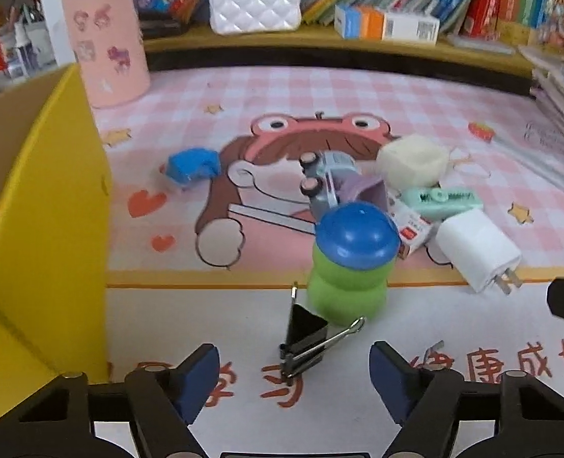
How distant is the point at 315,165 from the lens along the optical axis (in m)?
0.263

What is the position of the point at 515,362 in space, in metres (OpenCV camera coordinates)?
(0.149, 0.082, 0.198)

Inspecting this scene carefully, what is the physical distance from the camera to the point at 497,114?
1.408 ft

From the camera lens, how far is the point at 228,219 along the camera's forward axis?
288 mm

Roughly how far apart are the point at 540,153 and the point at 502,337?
0.280m

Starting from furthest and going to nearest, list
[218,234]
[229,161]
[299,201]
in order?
[229,161]
[299,201]
[218,234]

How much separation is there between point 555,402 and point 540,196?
321mm

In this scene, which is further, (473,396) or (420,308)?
(420,308)

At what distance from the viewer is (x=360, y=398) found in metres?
0.190

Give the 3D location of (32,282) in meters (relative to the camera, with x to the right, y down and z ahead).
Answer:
(-0.105, 0.020, 0.134)

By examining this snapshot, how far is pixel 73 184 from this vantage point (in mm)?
210

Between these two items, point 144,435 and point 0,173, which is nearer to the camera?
point 144,435

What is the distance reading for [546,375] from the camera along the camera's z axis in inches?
7.42

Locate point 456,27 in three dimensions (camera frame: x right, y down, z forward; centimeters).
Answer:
(28.5, -34.4, 52.3)

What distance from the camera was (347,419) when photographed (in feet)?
0.596

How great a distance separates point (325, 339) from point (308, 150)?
211 millimetres

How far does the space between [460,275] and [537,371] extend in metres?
0.089

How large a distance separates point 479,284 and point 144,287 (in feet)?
0.743

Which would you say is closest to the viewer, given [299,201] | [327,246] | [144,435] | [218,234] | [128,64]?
[144,435]

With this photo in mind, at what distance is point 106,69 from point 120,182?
18.1 centimetres

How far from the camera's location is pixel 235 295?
239mm

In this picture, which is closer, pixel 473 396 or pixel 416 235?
pixel 473 396

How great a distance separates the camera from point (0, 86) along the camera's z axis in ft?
1.870
